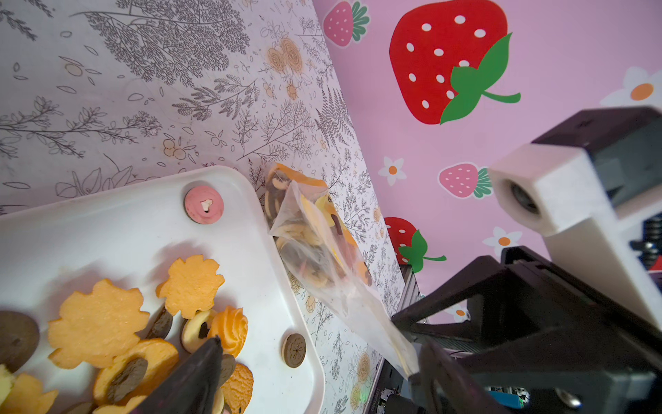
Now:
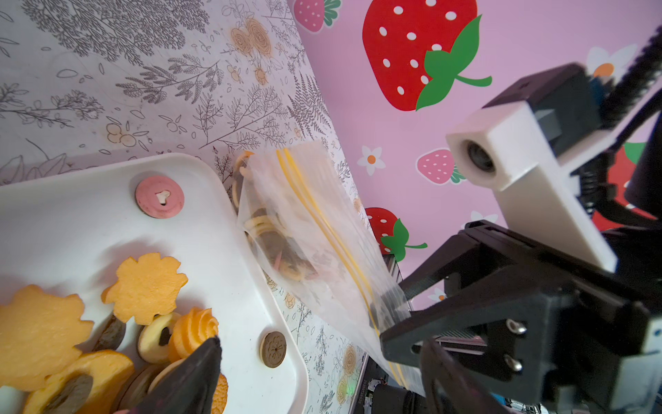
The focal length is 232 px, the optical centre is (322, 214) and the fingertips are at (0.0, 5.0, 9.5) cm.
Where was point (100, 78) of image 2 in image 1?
[160, 100]
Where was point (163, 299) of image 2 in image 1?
[204, 297]
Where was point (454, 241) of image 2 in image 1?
[480, 264]
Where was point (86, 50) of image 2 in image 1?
[150, 76]
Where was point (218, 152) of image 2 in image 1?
[252, 163]
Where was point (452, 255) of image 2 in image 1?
[476, 278]
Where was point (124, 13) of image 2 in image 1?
[181, 41]
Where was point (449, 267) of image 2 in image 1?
[472, 289]
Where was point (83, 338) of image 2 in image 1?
[141, 326]
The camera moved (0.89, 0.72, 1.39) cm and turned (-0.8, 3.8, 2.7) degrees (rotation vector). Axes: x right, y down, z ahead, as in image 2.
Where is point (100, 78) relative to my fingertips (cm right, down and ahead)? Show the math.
Same point in image 1: (160, 100)
Lens distortion: small
Corrected for the turn = (160, 100) rotated by (0.8, -3.8, -2.7) degrees = (129, 99)
Shift in x = 129 - 100 = 29 px
Pixels from centre = 129 - 322 = -193 px
Depth = (focal length * move right - pixels from centre * move ahead) / shift = (232 * 0.89 - (-193) * 1.39) / 29 = (206.48 - (-268.27)) / 29 = 474.75 / 29 = 16.4 cm
Right of the camera ≈ -15.7 cm
Down from the camera ≈ -9.1 cm
From the fingertips = (right, down, depth) - fingertips = (-15.7, -9.1, 16.4) - (0.0, 5.0, 9.5) = (-15.7, -14.1, 6.9) cm
Between the fingers? no
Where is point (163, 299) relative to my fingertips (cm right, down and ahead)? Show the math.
Same point in image 1: (204, 297)
Lens distortion: small
Corrected for the turn = (204, 297) rotated by (0.8, -3.8, -2.7) degrees = (189, 302)
Shift in x = 189 - 163 = 26 px
Pixels from centre = 189 - 322 = -133 px
Depth = (focal length * move right - pixels from centre * move ahead) / shift = (232 * 0.89 - (-133) * 1.39) / 26 = (206.48 - (-184.87)) / 26 = 391.35 / 26 = 15.1 cm
Right of the camera ≈ -10.4 cm
Down from the camera ≈ 5.1 cm
From the fingertips = (right, down, depth) - fingertips = (-10.4, 5.1, 15.1) - (0.0, 5.0, 9.5) = (-10.4, 0.1, 5.6) cm
Between the fingers? no
